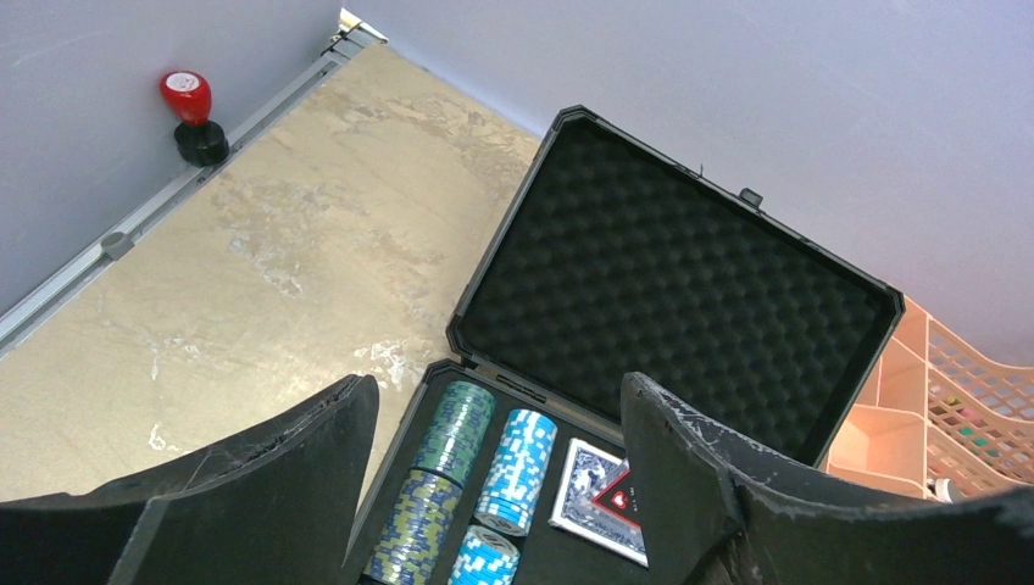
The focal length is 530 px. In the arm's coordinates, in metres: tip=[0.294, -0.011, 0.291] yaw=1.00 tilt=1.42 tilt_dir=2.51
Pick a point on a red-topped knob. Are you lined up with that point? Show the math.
Red-topped knob: pixel (187, 104)
Spot straight below the gripper: (375, 522)
Gap right in the picture ≈ -0.202 m
Gap up in the picture ≈ 0.307 m
Picture right, in the arm's axes = (cos(yaw), sin(yaw)) = (cos(1.00), sin(1.00)) = (0.540, 0.841)
Picture up, in the arm's axes = (-sin(yaw), cos(yaw)) = (-0.841, 0.540)
Move = gap right × picture right + gap up × picture up = -0.202 × (0.540, 0.841) + 0.307 × (-0.841, 0.540) = (-0.367, -0.004) m
Goal = tip + move = (0.294, -0.011) + (-0.367, -0.004) = (-0.073, -0.015) m
Distance to move = √((-0.367)² + (-0.004)²) = 0.367 m
Lined up (within 0.02 m)? 0.367 ≥ 0.02, so no
